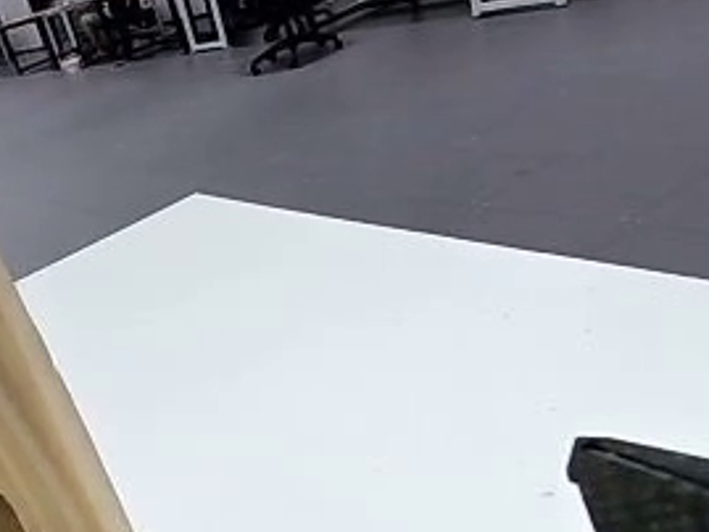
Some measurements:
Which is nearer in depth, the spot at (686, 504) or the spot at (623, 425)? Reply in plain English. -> Looking at the spot at (686, 504) and the spot at (623, 425), the camera sits closer to the spot at (686, 504).
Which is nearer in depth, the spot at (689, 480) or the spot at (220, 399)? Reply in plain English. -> Looking at the spot at (689, 480) and the spot at (220, 399), the camera sits closer to the spot at (689, 480).
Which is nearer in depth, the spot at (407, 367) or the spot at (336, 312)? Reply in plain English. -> Looking at the spot at (407, 367) and the spot at (336, 312), the camera sits closer to the spot at (407, 367).
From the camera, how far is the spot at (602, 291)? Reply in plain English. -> The spot at (602, 291) appears at a camera distance of 45.4 cm.
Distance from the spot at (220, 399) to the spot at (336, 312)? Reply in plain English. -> The segment joining the spot at (336, 312) and the spot at (220, 399) has a length of 10.1 cm.
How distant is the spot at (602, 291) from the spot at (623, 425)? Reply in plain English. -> Between the spot at (623, 425) and the spot at (602, 291), the distance is 11.9 cm.
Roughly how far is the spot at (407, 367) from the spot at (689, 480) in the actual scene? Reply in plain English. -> Straight-line distance, the spot at (407, 367) to the spot at (689, 480): 34.4 cm.
